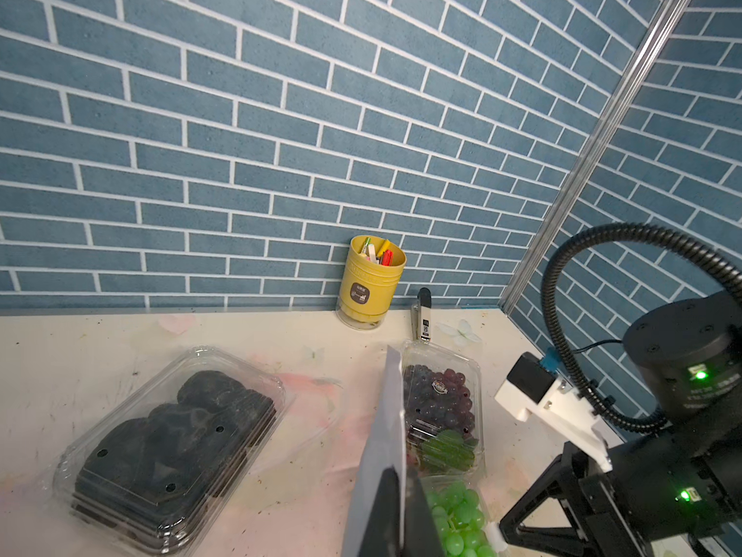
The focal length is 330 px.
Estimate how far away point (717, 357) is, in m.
0.18
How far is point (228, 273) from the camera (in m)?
0.61
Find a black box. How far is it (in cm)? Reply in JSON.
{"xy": [169, 442], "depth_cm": 33.4}
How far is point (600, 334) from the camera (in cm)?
78.3
